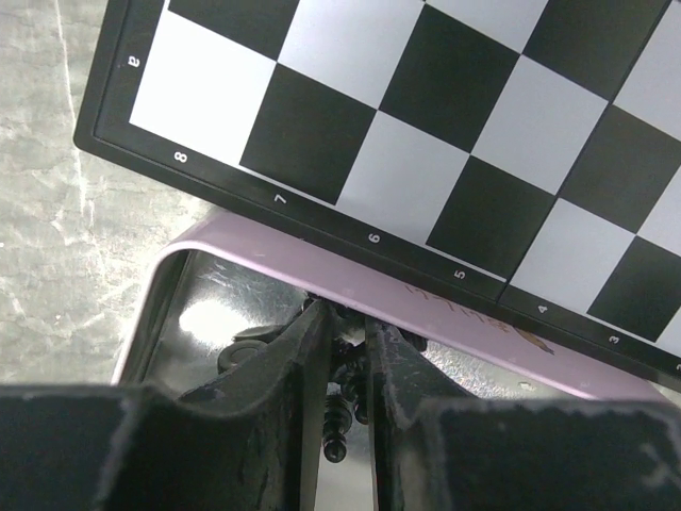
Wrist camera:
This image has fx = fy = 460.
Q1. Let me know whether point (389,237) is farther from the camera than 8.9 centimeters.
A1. Yes

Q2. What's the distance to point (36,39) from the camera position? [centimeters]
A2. 14.3 centimeters

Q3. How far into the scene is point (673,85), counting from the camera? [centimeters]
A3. 13.3 centimeters

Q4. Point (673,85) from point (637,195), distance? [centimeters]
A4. 3.4 centimeters

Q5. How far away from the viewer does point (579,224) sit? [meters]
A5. 0.147 meters

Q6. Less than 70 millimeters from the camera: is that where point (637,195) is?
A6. No

